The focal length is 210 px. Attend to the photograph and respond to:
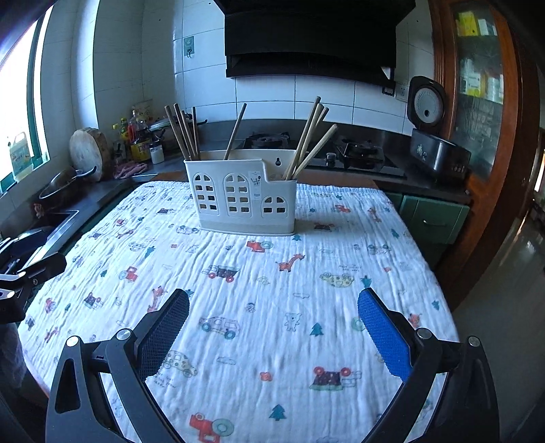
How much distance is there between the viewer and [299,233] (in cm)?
39.0

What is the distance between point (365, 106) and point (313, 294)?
1126 millimetres

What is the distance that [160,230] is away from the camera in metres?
0.410

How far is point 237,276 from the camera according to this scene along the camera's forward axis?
0.305m

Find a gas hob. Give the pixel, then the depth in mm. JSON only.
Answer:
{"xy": [358, 153], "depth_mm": 833}

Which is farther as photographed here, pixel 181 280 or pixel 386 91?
pixel 386 91

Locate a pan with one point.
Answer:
[65,186]

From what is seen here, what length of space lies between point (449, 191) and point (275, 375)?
37.24 inches

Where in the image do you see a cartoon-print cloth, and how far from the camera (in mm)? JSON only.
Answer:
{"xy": [272, 273], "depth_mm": 309}

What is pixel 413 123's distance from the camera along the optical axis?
2.580ft

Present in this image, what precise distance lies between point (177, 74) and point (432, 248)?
5.512 ft

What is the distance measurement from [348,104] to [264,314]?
115.0 cm

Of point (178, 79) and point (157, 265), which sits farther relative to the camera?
point (178, 79)

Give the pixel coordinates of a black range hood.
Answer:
(310, 37)

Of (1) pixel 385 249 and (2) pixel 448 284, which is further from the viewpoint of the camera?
(2) pixel 448 284

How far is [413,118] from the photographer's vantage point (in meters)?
0.769

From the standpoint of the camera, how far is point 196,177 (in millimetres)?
340

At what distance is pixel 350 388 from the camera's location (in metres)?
0.167

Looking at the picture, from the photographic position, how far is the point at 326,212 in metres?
0.450

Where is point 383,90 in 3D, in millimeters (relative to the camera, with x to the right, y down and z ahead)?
(624, -791, 849)

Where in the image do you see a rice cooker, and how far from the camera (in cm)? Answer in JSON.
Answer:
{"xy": [432, 136], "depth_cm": 65.4}

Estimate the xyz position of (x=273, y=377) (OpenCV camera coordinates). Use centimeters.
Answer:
(0.2, 15.5, 18.6)
